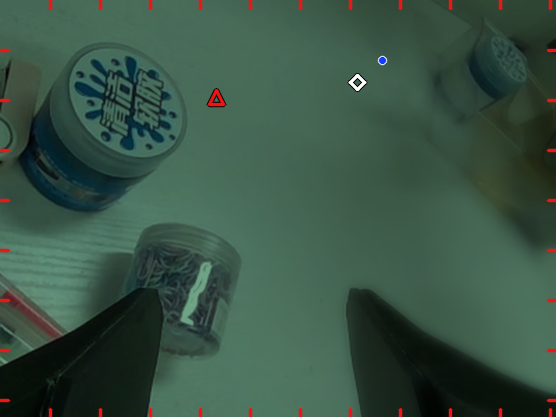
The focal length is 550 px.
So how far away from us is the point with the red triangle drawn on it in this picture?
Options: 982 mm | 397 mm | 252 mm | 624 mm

397 mm

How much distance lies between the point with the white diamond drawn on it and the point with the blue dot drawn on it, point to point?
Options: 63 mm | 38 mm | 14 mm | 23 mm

63 mm

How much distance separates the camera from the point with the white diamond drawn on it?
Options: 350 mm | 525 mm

525 mm

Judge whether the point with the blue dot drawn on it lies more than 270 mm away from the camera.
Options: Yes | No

Yes

